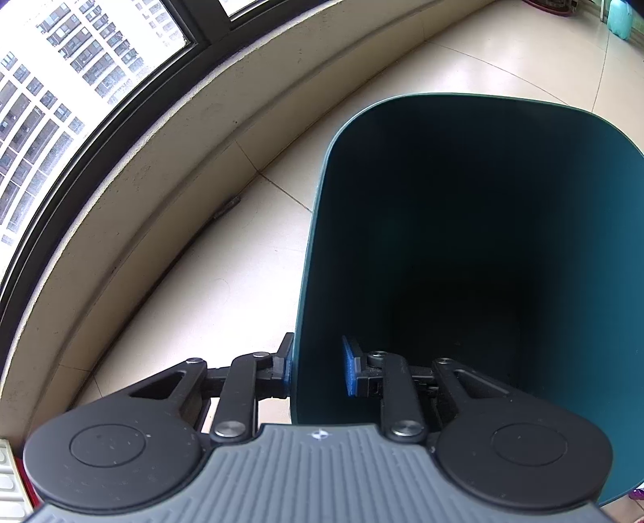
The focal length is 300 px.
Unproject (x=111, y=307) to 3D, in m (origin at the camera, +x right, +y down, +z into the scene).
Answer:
(-0.410, 0.058, 0.462)

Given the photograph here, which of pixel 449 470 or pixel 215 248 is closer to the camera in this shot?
pixel 449 470

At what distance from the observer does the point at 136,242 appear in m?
0.448

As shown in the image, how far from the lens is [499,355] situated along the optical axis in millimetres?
277

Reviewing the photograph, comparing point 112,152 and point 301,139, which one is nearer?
point 112,152

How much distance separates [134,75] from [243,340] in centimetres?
55.7

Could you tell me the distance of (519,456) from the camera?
0.047 m

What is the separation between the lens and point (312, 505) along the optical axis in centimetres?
4.1

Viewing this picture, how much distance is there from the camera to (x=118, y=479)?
0.037 m

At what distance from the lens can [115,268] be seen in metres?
0.439

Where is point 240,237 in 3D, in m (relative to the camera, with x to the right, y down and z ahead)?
(-0.152, -0.069, 0.509)

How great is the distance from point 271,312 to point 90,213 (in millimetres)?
342

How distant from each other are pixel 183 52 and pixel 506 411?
64.8 cm

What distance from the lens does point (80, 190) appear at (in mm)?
382

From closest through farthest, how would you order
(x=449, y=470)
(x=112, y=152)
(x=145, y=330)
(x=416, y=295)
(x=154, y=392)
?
(x=449, y=470) < (x=154, y=392) < (x=416, y=295) < (x=112, y=152) < (x=145, y=330)

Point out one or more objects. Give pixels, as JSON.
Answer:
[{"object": "dark green plastic trash bin", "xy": [483, 241]}]

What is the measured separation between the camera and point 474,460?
0.159 ft

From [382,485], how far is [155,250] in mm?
552
